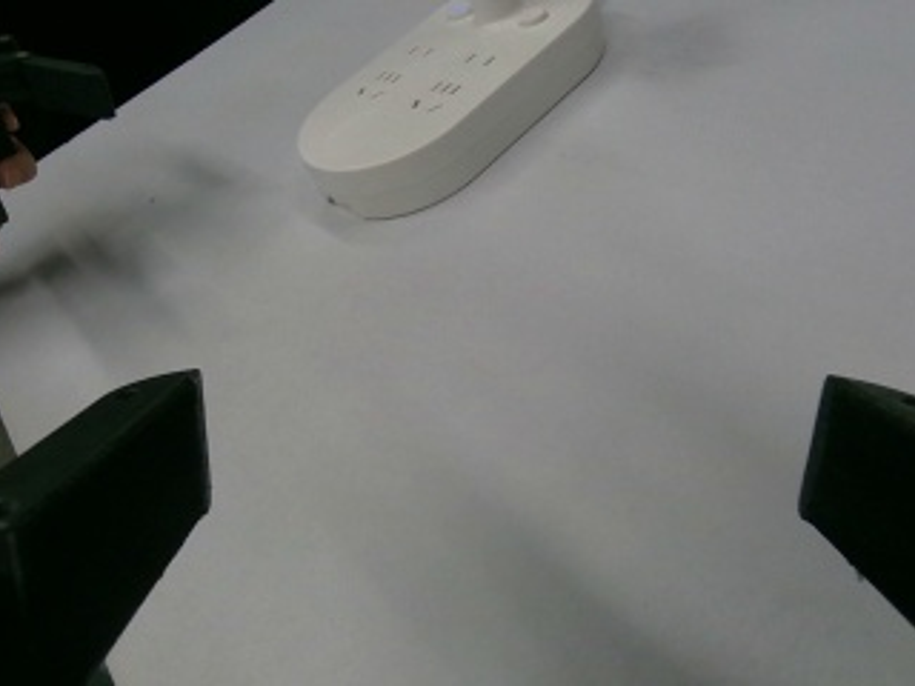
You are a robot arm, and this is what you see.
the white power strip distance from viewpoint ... 28 centimetres
